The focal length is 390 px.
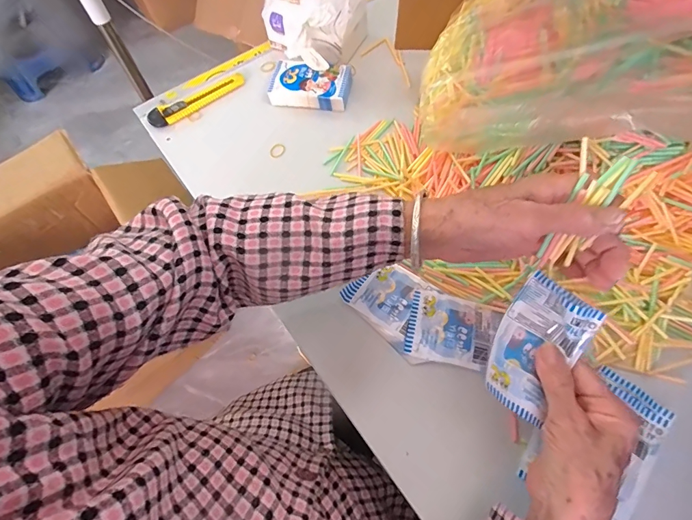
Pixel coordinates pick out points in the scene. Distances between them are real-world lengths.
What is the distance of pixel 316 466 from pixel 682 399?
333 millimetres

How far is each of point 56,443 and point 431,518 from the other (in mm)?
293

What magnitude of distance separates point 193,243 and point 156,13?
72.87 inches

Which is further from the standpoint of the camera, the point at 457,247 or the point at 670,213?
the point at 670,213

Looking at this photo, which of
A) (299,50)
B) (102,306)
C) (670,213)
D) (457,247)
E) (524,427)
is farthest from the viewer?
(299,50)

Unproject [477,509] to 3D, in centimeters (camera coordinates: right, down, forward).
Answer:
(11.2, 21.2, 32.9)

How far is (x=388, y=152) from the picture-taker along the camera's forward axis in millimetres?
496

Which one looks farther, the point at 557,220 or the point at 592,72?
the point at 592,72

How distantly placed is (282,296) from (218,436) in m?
0.118

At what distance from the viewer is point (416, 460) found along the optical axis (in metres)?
0.367

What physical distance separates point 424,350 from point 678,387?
8.99 inches

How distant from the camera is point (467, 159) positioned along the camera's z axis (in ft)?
1.440

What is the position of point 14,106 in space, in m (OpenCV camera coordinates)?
(-1.309, -0.605, 1.526)

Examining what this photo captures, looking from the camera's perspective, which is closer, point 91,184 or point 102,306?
point 102,306

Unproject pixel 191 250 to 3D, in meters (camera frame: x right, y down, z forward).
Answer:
(-0.115, -0.007, 0.286)

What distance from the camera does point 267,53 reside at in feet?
1.982

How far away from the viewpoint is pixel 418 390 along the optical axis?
39.7 cm

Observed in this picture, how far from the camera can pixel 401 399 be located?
1.302 ft

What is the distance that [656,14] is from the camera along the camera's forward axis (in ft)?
1.305

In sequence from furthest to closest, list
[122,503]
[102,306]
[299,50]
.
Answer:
1. [299,50]
2. [102,306]
3. [122,503]

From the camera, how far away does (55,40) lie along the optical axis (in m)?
1.476

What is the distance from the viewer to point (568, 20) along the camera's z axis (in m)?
0.429

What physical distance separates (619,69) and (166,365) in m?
0.856
